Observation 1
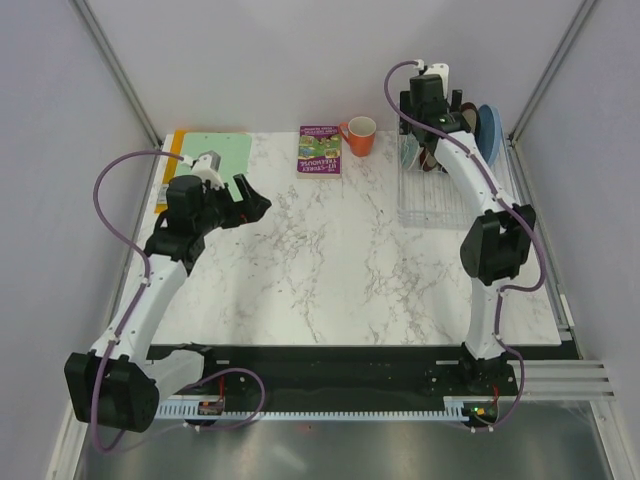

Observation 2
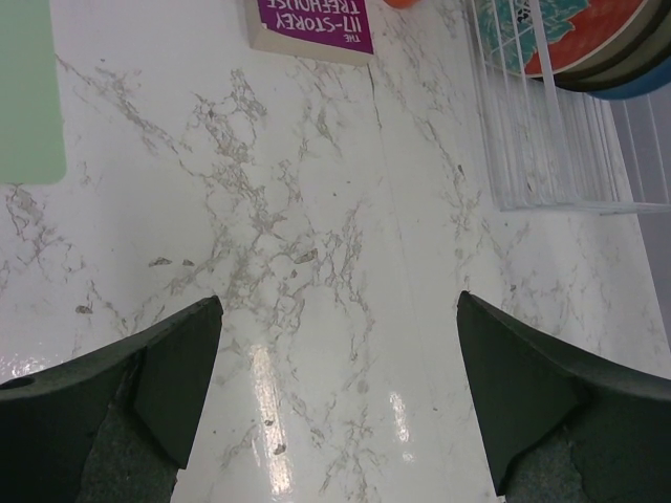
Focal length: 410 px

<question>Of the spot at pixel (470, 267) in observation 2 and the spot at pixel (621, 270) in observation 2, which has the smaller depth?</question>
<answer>the spot at pixel (470, 267) in observation 2</answer>
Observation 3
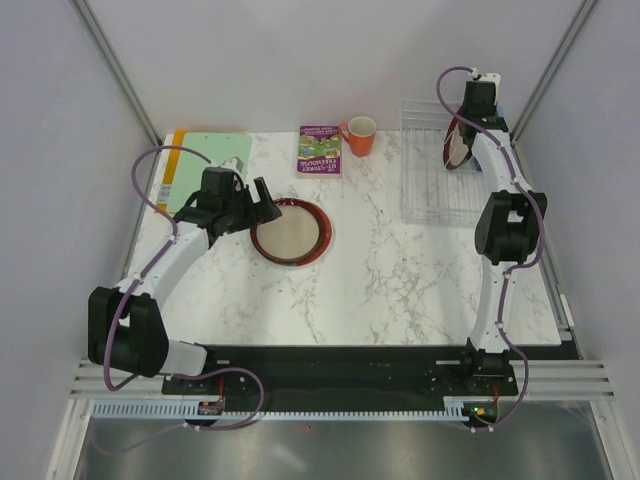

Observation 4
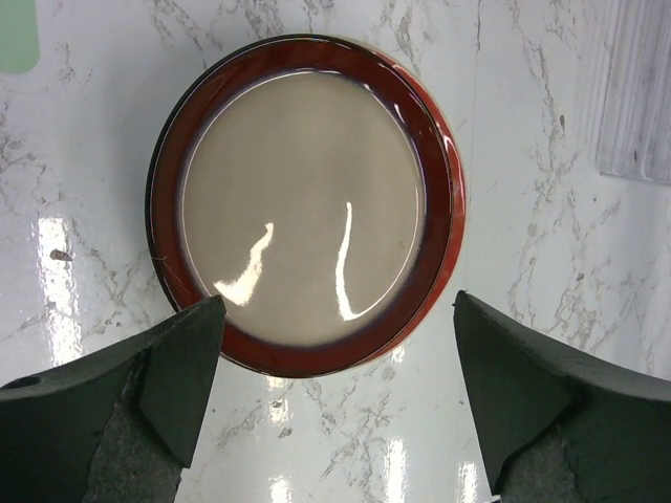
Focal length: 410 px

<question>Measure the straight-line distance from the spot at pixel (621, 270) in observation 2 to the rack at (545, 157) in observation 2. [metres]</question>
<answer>approx. 0.227 metres</answer>
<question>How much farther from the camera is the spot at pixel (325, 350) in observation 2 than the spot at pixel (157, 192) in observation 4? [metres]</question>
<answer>0.185 metres</answer>
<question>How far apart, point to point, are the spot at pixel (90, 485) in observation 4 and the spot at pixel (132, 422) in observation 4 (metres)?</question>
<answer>approx. 0.013 metres</answer>
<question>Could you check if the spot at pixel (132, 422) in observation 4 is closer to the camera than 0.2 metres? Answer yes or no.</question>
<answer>yes</answer>
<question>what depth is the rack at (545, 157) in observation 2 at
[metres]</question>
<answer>approx. 0.594 metres</answer>
